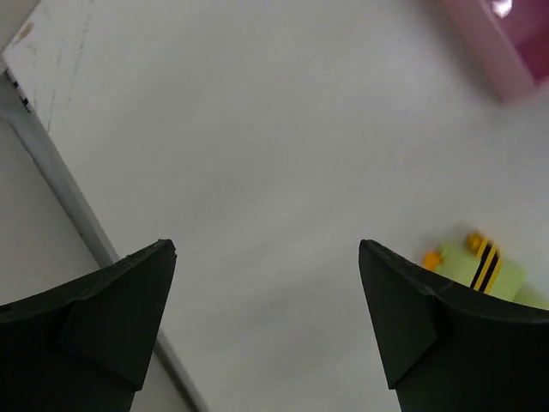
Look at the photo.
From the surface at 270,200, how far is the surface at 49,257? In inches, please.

roughly 13.1 in

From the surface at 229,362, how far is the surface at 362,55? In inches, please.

roughly 14.5 in

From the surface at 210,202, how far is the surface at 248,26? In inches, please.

roughly 7.5 in

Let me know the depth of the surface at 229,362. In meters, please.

roughly 0.405 m

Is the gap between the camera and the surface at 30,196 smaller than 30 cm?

nope

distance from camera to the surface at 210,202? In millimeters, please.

roughly 385 mm

